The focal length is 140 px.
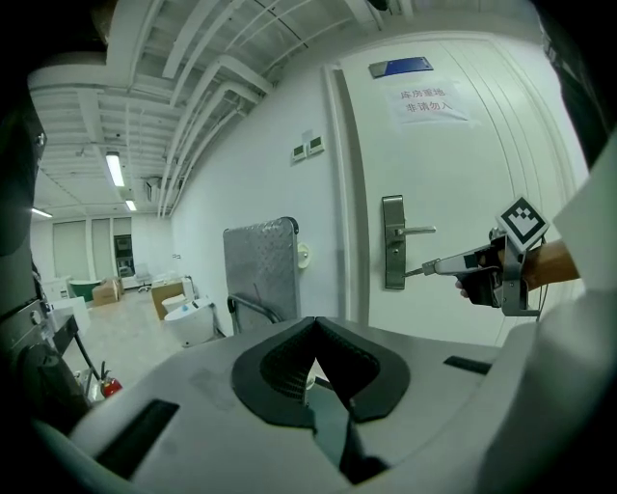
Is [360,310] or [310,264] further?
[310,264]

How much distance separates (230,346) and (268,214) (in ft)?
2.890

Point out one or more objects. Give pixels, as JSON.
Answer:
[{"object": "thin dark metal key", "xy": [416, 272]}]

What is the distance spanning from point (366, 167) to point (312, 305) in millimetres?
690

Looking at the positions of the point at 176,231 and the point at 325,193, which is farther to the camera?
the point at 176,231

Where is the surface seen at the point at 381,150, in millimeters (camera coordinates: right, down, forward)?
(256, -355, 453)

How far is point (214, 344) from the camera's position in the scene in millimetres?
64

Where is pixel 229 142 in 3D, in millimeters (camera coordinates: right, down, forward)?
(-821, -1046, 1159)

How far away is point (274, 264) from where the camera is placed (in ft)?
2.006

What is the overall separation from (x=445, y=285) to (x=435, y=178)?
0.360 meters

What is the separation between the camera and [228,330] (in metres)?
1.471

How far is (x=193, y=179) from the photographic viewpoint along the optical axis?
1.904m

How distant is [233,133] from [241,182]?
646 millimetres

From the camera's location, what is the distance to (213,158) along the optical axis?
1.386m

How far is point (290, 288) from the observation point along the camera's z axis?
569 mm

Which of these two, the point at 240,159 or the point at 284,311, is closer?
the point at 284,311

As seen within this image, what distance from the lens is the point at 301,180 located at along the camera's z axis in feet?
2.371

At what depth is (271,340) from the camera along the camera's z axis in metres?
0.073
